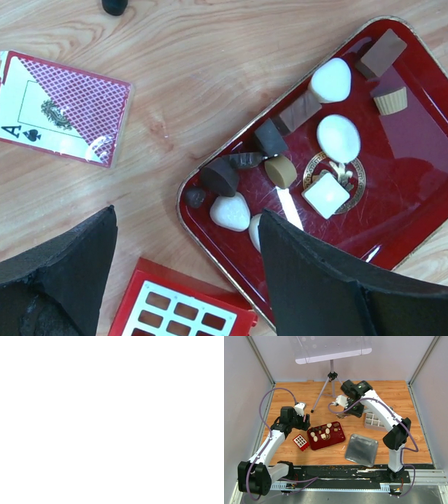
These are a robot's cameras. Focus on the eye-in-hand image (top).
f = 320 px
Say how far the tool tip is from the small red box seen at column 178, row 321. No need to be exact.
12cm.

